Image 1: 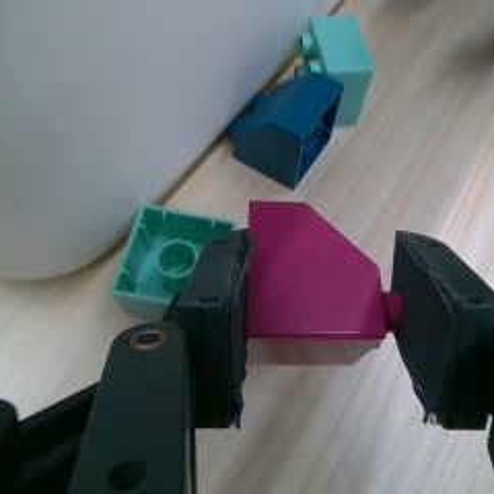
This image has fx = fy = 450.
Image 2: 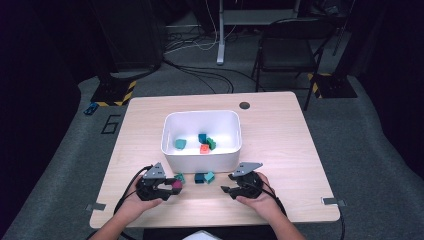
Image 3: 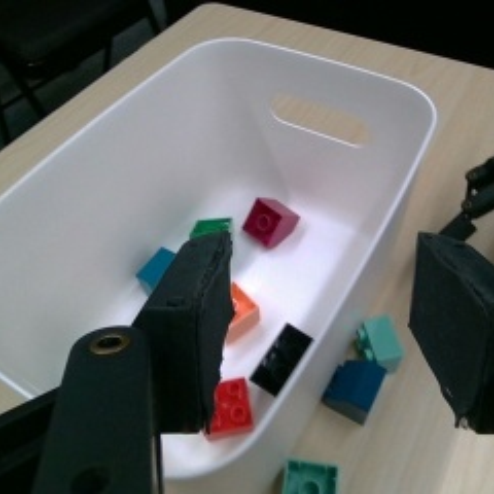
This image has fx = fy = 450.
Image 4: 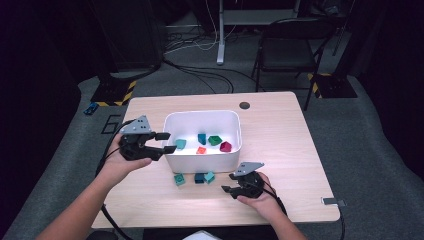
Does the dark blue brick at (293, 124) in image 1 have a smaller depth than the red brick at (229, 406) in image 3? Yes.
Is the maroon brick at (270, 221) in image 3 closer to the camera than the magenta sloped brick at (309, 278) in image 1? No.
